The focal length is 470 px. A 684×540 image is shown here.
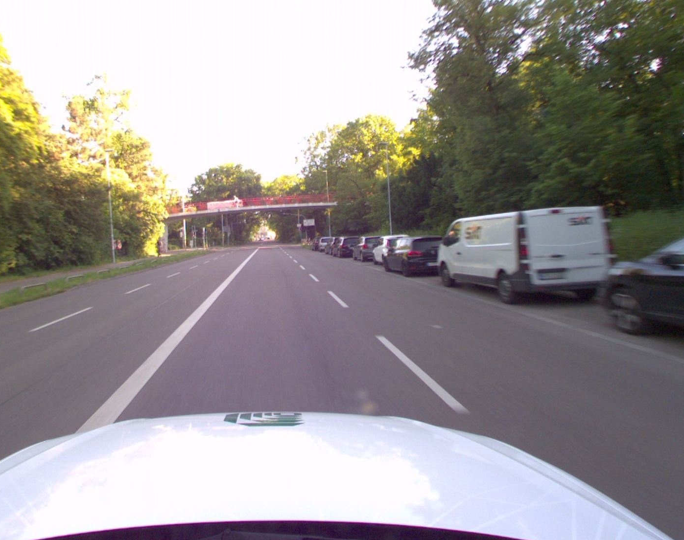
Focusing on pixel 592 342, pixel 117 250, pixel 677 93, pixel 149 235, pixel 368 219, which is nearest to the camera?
pixel 592 342

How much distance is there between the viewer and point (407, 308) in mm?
10290

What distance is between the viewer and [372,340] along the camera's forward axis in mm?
7131

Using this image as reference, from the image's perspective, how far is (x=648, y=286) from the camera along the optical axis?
7.38 m

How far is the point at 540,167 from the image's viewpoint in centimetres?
1921

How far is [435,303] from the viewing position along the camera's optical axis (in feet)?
36.7

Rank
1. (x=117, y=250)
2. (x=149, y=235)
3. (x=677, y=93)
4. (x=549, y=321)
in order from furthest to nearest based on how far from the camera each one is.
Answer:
(x=149, y=235)
(x=117, y=250)
(x=677, y=93)
(x=549, y=321)

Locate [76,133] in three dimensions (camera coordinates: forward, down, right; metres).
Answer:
(32.27, -10.11, -20.04)

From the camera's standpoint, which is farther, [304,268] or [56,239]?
[56,239]

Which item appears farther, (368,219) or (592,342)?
(368,219)

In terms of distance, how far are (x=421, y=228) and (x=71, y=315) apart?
2797 cm

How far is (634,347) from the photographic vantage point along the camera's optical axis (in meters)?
7.13

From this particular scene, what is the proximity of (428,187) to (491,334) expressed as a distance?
90.6 feet

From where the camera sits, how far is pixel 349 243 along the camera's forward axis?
33.2m

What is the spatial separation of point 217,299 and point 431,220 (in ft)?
76.4

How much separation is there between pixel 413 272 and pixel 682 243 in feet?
40.0

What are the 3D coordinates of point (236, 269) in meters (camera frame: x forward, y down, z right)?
(21.94, -0.04, -5.07)

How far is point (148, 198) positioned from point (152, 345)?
145 ft

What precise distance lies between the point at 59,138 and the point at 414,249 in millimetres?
29225

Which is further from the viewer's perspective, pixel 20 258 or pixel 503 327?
pixel 20 258

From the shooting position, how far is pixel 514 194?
20925 mm

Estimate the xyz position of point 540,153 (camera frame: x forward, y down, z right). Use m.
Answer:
(21.65, -4.95, 8.13)

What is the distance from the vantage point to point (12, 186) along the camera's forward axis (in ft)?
61.4
